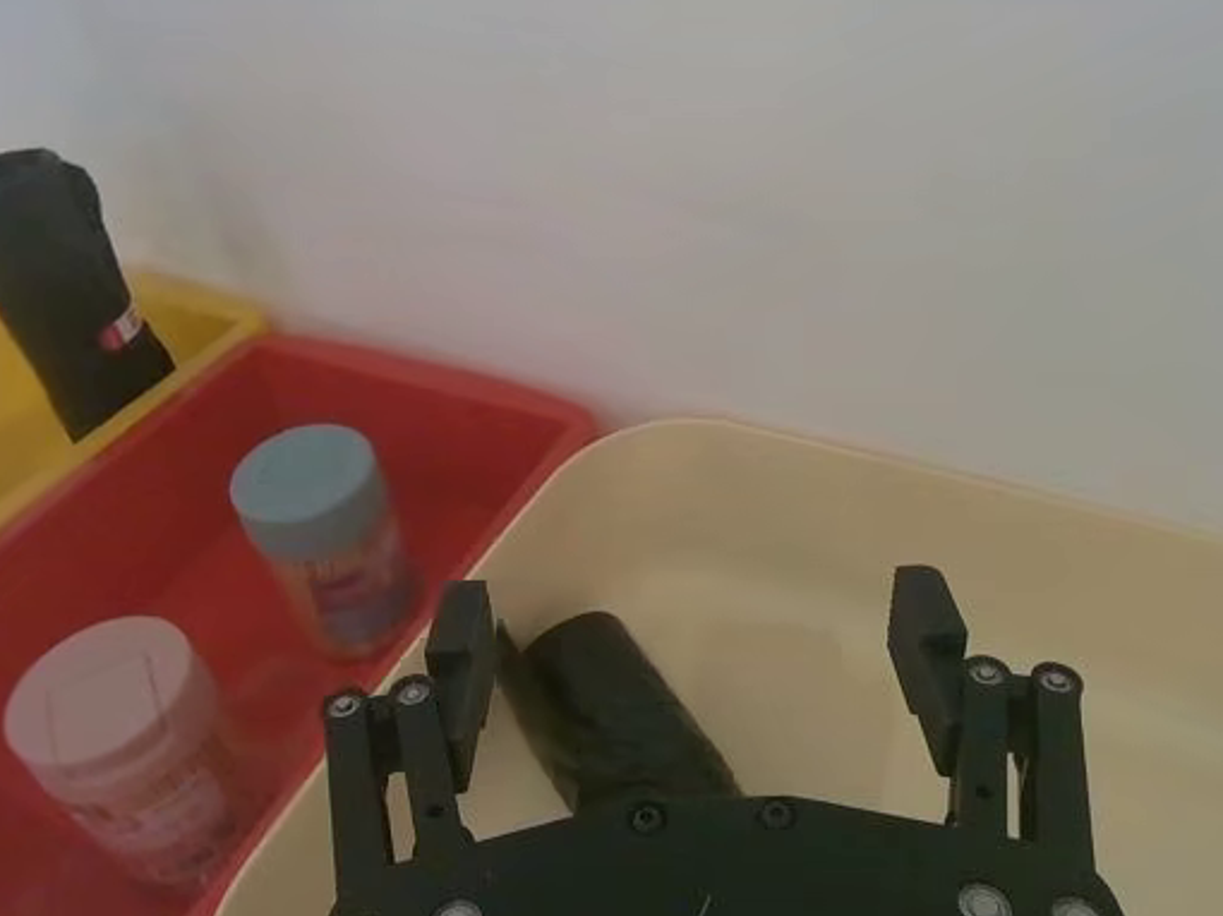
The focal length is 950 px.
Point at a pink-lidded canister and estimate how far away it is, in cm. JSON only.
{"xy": [113, 727], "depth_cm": 25.0}
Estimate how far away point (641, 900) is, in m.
0.103
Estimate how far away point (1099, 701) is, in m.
0.305
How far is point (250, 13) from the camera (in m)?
0.352
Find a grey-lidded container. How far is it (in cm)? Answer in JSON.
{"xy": [305, 492], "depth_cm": 31.7}
